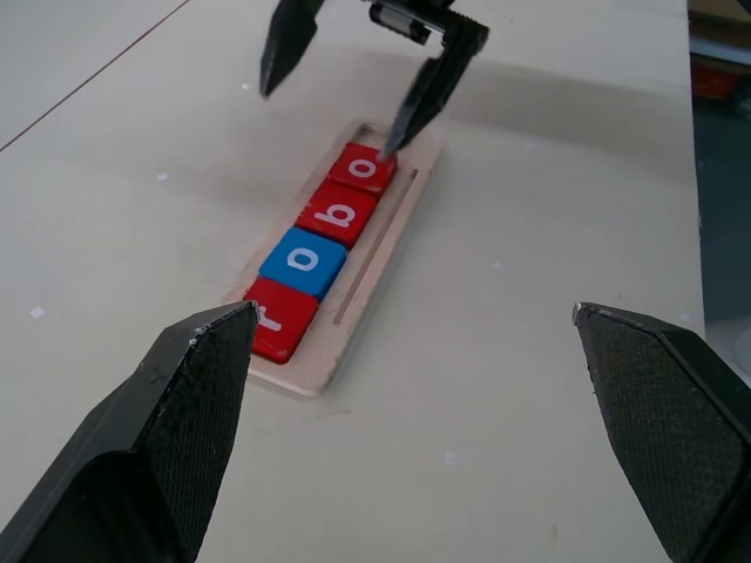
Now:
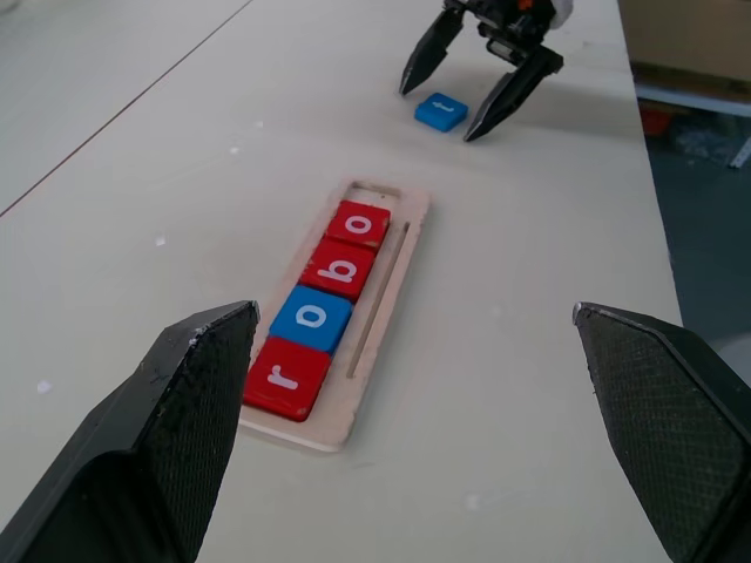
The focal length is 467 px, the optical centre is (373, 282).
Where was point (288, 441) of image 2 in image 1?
[268, 382]
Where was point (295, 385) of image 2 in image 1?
[279, 327]
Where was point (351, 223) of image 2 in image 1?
[355, 166]
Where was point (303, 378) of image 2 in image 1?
[288, 320]
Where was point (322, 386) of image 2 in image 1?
[307, 330]
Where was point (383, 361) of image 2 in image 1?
[373, 310]
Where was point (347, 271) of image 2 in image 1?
[346, 216]
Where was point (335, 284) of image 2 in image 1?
[331, 228]
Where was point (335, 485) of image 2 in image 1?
[310, 428]
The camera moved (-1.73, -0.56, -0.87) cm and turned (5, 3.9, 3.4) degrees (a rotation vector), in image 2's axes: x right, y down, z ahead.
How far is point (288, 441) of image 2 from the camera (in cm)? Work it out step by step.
In image 1: (268, 382)
Lens distortion: small
Without the rotation = (268, 382) rotated by (-5, -3.9, -3.4) degrees = (239, 435)
Parallax in x = 239 - 288 = -49 px
Pixels from centre = 239 - 373 = -134 px
Depth = (focal length × move right - pixels from centre × move ahead) / parallax = (467 × (-1.73) - (-134) × (-0.87)) / (-49) = (-807.91 - 116.58) / (-49) = -924.49 / (-49) = 18.9 cm
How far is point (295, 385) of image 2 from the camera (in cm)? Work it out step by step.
In image 1: (279, 327)
Lens distortion: small
Without the rotation = (279, 327) rotated by (-5, -3.9, -3.4) degrees = (248, 376)
Parallax in x = 248 - 295 = -47 px
Pixels from centre = 248 - 373 = -125 px
Depth = (focal length × move right - pixels from centre × move ahead) / parallax = (467 × (-1.73) - (-125) × (-0.87)) / (-47) = (-807.91 - 108.75) / (-47) = -916.66 / (-47) = 19.5 cm
